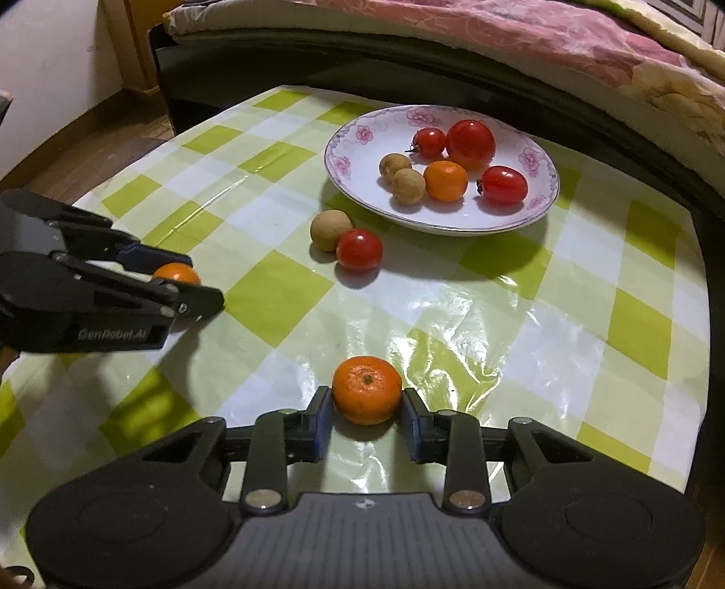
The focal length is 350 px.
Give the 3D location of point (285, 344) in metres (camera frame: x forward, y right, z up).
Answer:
(0.191, -0.044, -0.028)

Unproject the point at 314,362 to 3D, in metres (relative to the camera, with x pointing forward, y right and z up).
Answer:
(0.184, -0.026, -0.037)

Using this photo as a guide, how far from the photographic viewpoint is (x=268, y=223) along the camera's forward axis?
252 mm

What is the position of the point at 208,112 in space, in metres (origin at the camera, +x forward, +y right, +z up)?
(0.827, -0.438, 0.528)

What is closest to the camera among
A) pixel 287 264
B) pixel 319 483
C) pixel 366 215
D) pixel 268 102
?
pixel 319 483

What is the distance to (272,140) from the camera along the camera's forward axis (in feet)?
1.080

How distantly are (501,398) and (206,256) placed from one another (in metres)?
0.214

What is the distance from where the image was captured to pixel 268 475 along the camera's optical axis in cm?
6.3

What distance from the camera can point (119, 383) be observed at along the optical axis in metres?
0.173

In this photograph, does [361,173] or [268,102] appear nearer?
[361,173]

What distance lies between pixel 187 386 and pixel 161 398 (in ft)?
0.062

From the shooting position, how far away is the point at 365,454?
152mm

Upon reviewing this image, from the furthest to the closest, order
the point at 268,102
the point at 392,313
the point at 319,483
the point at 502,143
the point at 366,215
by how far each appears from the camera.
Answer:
the point at 268,102
the point at 502,143
the point at 366,215
the point at 392,313
the point at 319,483

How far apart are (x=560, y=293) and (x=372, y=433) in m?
0.150

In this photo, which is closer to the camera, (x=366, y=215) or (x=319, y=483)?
(x=319, y=483)

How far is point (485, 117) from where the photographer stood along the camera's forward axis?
0.939 ft

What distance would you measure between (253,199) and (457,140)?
0.174 meters

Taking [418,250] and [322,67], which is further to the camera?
[322,67]

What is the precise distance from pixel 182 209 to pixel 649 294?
0.387 m

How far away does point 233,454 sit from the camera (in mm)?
85

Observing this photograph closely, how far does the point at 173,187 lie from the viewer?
0.289 m

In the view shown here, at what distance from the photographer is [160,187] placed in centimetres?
29.1

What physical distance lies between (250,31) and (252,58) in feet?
0.176
